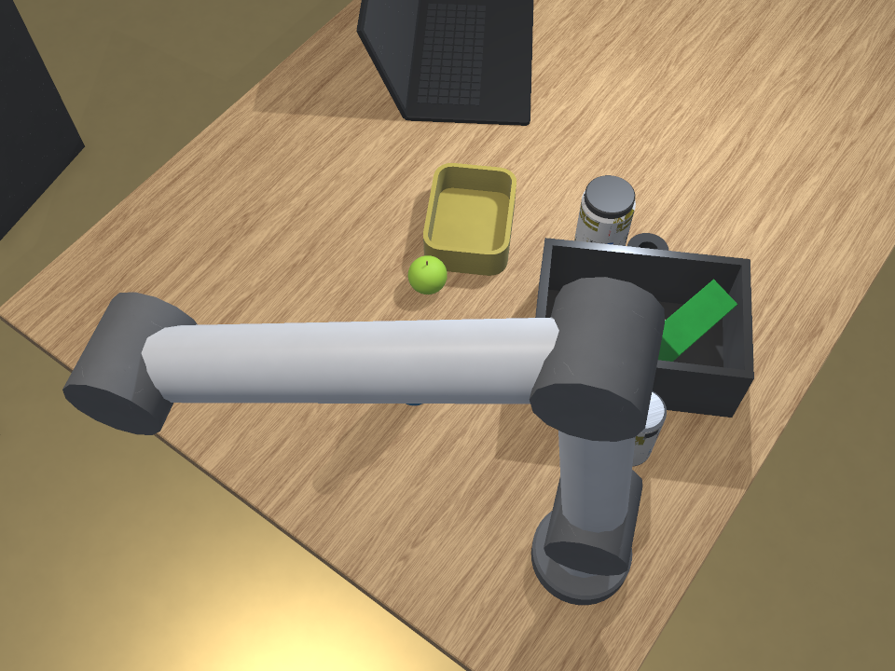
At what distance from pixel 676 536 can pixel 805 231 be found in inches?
23.07

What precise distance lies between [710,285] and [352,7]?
3.064ft

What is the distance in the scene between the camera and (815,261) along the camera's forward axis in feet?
4.988

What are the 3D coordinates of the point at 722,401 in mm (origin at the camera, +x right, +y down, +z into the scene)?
(391, 93, 1340)

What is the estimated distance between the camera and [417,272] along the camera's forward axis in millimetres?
1453

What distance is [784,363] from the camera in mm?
1424

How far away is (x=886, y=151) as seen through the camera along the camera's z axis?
1639 mm

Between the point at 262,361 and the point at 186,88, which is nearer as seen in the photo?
the point at 262,361

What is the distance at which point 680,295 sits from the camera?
145.9 centimetres

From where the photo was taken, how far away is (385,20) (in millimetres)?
1627

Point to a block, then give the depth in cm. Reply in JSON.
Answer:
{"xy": [694, 320], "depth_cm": 133.3}

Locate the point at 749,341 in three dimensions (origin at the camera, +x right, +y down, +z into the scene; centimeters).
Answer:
(41.7, 0.8, 130.6)

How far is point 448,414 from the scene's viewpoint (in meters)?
1.386

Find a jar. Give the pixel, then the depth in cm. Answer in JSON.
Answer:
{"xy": [606, 212], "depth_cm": 138.8}

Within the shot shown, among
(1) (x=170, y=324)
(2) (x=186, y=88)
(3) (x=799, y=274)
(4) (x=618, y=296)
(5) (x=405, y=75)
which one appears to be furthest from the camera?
(2) (x=186, y=88)

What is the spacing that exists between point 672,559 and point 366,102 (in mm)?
960

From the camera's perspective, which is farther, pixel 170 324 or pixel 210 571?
pixel 210 571

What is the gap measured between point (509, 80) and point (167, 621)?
49.91 inches

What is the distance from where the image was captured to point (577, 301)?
2.678 ft
